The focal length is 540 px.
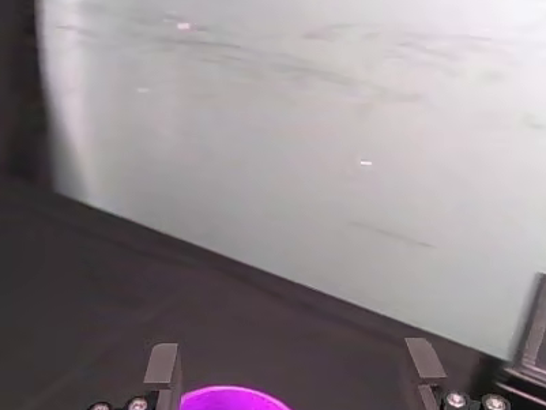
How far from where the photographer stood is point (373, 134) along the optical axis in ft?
2.307

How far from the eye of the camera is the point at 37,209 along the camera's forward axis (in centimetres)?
61.2

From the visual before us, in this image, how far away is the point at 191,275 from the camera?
1.661ft

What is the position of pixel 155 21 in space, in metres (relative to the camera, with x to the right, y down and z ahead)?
(-0.181, -0.284, 0.834)

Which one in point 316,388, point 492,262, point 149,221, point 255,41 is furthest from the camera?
point 149,221

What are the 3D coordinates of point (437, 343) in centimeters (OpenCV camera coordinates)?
(13.6, 11.5, 44.3)

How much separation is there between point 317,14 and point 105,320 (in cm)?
47.0

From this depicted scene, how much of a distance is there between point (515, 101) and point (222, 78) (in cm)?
40.2

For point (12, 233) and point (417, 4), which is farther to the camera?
point (417, 4)

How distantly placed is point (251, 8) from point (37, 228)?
407mm

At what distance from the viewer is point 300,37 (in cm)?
71.7

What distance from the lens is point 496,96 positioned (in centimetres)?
61.4

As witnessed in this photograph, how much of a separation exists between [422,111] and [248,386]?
0.424 meters

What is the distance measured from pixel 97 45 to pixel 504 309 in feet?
2.480

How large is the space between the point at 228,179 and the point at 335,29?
0.941 feet

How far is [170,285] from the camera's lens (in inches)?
19.24

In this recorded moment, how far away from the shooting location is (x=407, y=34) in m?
0.645

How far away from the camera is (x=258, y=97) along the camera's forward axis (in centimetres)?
77.9

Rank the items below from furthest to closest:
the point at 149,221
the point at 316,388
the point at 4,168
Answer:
the point at 149,221 → the point at 4,168 → the point at 316,388

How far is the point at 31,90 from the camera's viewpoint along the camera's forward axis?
83.9 centimetres

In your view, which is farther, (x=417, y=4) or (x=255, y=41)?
(x=255, y=41)

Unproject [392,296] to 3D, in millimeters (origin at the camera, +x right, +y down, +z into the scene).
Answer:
(169, 129, 758)

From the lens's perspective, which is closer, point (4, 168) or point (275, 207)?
point (275, 207)
